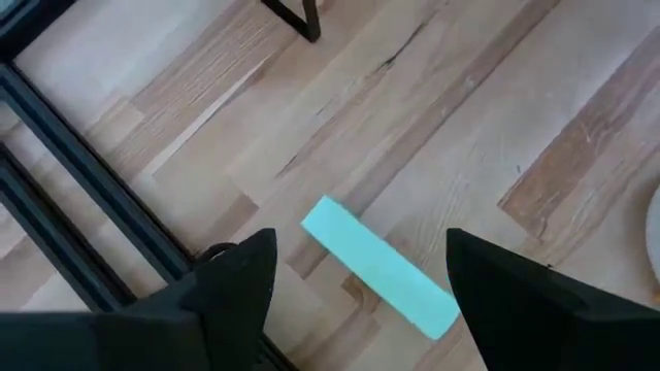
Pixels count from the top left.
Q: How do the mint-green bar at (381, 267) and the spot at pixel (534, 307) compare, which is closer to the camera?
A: The spot at pixel (534, 307).
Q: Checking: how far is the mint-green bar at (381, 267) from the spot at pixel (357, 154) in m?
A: About 0.10 metres.
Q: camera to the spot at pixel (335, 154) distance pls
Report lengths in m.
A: About 0.27 metres.
